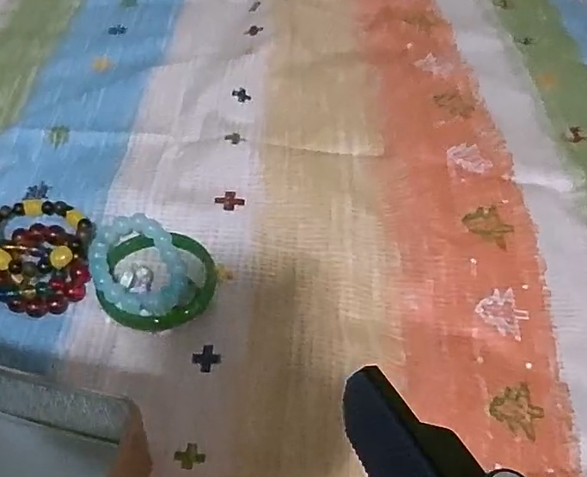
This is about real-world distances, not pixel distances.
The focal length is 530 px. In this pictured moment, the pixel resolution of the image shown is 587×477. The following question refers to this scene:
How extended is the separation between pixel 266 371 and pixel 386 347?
72 mm

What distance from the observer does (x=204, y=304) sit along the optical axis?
0.300 meters

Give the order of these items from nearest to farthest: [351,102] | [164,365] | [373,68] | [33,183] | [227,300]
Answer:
1. [164,365]
2. [227,300]
3. [33,183]
4. [351,102]
5. [373,68]

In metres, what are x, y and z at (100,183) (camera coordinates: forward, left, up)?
(0.356, 0.135, 0.040)

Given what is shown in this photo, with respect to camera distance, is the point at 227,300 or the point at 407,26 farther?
the point at 407,26

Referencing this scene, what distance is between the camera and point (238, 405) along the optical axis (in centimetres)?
26.9

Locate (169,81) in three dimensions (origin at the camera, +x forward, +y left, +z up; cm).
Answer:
(43.2, 10.2, 13.5)

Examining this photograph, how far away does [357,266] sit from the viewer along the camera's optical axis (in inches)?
13.20

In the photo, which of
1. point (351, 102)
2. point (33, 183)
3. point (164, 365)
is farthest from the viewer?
point (351, 102)

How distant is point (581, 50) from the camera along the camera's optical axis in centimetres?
57.0

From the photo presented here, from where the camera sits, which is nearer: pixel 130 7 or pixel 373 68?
pixel 373 68

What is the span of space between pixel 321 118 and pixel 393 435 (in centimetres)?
34.7

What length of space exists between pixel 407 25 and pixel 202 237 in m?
0.362

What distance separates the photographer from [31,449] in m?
0.232

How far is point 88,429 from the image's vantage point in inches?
9.11

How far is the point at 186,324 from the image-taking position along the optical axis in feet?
0.971

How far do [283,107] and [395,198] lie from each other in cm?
12.2

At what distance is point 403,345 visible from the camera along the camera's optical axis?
305 mm

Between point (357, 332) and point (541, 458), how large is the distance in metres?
0.138

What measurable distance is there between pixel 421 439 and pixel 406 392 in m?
0.205

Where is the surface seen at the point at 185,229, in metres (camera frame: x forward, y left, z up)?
(0.337, 0.070, 0.006)

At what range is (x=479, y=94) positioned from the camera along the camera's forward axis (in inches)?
18.64

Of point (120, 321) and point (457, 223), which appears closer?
point (120, 321)
